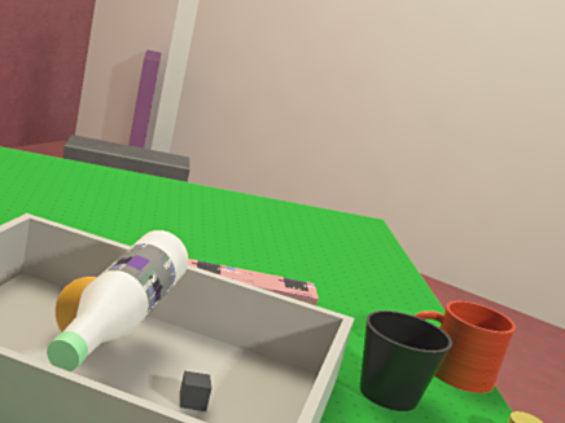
Estimate depth: the cup at column 398, row 365. Report lengths in cm. Answer: About 85.3 cm
Estimate depth: the bottle at column 121, row 298. Report lengths in cm. Answer: About 73.3 cm
Estimate depth: the surface at column 430, row 317. Report lengths in cm. Answer: About 97.8 cm
Estimate depth: the surface at column 266, row 414. Report lengths in cm. Answer: About 80.0 cm
Estimate depth: the surface at column 245, row 347. Report lengths in cm. Answer: About 91.8 cm
Estimate depth: the surface at column 214, row 326. Report lengths in cm. Answer: About 92.1 cm
what is distance of the surface at column 12, row 324 to the camera
Report lengths in cm. Answer: About 84.2 cm
